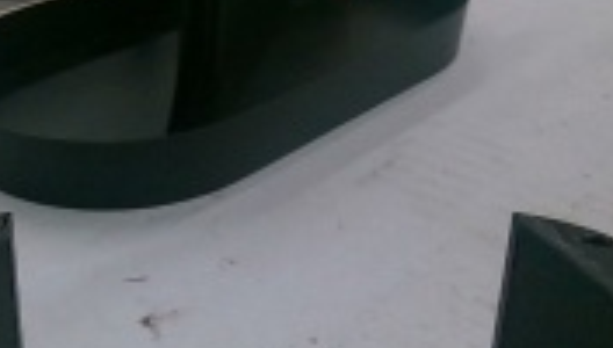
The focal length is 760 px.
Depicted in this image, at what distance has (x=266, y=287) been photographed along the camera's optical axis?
25.3cm

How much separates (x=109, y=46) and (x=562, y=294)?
1.145ft

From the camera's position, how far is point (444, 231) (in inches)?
11.36

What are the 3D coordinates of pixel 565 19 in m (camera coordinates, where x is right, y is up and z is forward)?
(0.149, 0.089, 0.481)

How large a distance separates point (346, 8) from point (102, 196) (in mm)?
247

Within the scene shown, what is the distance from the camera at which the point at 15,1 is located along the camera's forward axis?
2290 mm

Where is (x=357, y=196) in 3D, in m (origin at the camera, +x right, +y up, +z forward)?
(0.019, -0.009, 0.304)

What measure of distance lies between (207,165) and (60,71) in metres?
0.135

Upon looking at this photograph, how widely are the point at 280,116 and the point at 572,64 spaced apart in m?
0.190

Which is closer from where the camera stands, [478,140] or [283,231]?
[283,231]

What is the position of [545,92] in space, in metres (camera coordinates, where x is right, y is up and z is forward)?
(0.113, 0.038, 0.394)

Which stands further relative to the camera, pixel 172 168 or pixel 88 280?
pixel 172 168

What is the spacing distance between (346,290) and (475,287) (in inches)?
1.71

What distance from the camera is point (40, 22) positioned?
1.240ft

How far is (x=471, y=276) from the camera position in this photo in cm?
26.6

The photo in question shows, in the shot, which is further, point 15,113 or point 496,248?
point 15,113

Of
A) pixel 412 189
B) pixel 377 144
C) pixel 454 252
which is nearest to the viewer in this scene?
pixel 454 252

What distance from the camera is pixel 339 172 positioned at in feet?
1.045

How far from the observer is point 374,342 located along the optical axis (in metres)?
0.234

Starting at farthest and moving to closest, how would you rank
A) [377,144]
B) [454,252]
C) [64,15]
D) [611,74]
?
[611,74] > [64,15] > [377,144] > [454,252]

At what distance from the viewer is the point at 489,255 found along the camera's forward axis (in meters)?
0.277

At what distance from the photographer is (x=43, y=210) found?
28.0 cm

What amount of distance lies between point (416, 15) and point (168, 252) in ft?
0.842
